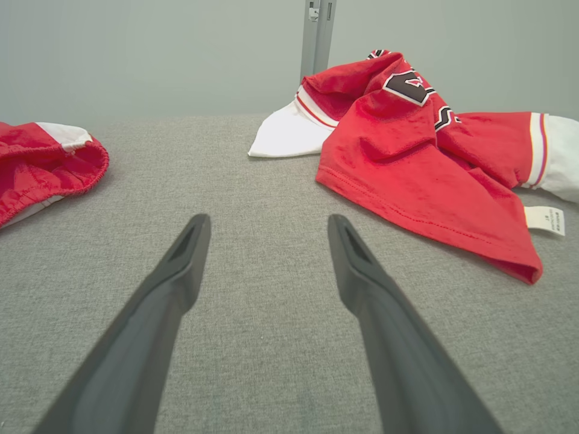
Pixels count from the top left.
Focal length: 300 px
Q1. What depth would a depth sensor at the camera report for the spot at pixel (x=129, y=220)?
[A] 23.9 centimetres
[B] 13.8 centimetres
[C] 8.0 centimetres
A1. [A] 23.9 centimetres

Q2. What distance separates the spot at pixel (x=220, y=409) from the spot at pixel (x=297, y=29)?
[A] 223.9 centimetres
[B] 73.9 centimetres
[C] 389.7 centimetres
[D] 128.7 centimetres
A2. [B] 73.9 centimetres

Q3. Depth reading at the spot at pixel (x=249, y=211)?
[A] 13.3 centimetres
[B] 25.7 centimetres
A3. [B] 25.7 centimetres

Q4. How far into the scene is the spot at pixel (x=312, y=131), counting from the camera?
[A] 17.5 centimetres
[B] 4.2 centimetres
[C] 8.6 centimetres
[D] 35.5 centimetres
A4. [D] 35.5 centimetres

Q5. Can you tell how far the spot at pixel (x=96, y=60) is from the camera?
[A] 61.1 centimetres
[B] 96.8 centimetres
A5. [A] 61.1 centimetres

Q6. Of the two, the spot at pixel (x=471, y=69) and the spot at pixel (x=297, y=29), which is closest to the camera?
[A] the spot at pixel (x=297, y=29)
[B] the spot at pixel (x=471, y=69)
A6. [A] the spot at pixel (x=297, y=29)

